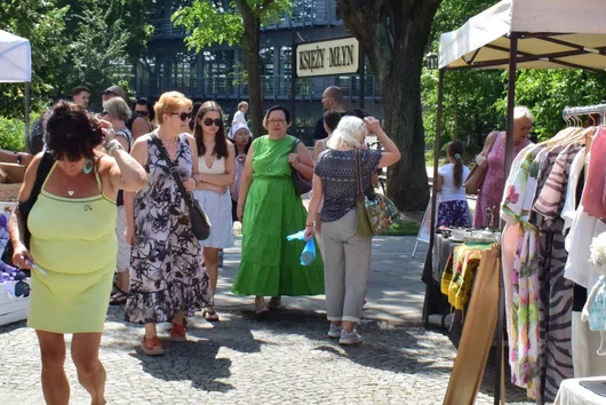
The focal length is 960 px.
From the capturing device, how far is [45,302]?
4.42m

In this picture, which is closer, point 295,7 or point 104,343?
point 104,343

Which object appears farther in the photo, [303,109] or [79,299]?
[303,109]

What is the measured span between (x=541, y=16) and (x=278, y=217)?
10.9 feet

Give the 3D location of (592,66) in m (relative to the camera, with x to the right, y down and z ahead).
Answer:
(2.81, -1.31, 9.11)

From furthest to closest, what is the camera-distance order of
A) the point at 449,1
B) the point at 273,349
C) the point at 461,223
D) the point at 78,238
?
the point at 449,1, the point at 461,223, the point at 273,349, the point at 78,238

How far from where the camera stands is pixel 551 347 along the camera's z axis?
477 centimetres

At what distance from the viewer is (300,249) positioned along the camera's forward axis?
805 cm

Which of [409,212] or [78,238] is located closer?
[78,238]

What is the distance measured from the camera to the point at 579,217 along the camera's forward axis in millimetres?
4320

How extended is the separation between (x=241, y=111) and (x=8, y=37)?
32.2ft

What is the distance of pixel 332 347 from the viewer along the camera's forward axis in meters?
7.18

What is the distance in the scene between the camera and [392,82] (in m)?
14.3

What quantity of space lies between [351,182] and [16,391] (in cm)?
267

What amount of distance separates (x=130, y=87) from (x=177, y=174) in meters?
41.9

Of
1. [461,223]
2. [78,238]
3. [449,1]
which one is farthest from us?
[449,1]

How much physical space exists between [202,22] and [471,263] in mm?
19872

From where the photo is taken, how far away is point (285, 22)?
132 feet

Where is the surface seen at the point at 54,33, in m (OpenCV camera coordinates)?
(-6.68, -4.54, 25.78)

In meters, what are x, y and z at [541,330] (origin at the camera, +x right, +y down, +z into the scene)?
(1.20, 0.64, 4.81)

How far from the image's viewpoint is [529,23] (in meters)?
5.11

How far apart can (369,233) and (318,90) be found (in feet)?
110

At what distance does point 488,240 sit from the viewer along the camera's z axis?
20.1 ft
